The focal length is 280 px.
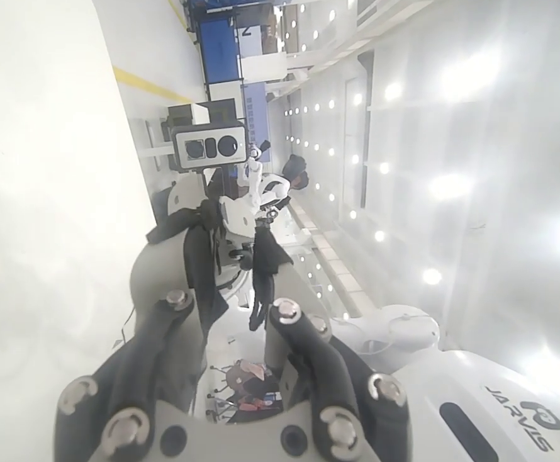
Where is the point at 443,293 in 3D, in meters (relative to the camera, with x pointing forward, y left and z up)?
(4.712, -2.462, -0.989)

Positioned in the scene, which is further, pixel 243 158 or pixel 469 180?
pixel 469 180

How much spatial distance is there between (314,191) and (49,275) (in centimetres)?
693.6

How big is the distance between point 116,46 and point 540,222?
15.224 ft

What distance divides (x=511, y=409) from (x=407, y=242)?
522.2 centimetres

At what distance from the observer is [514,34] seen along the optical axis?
370.3 cm

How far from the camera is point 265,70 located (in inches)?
244.04

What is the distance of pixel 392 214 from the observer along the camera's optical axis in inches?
215.79

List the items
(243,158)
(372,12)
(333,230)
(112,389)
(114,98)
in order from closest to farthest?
(112,389), (243,158), (114,98), (372,12), (333,230)

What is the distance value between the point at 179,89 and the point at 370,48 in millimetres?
3822

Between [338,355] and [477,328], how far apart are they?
518.5cm

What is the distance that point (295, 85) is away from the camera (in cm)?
699.2

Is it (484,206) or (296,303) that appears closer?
(296,303)

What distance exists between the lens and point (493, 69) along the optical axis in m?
3.91

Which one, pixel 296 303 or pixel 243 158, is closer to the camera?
pixel 296 303

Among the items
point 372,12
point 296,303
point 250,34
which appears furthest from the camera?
point 250,34

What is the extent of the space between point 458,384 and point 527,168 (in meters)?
4.27

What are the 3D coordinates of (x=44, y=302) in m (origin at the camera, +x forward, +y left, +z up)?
(0.307, 0.294, -0.089)

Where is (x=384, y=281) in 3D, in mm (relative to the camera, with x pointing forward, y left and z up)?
(5693, -1925, -984)

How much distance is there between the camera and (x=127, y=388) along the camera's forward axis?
61 millimetres

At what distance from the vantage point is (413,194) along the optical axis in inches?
199.70

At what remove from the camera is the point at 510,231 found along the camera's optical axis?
3889 mm

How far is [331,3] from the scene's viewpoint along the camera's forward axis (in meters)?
5.95
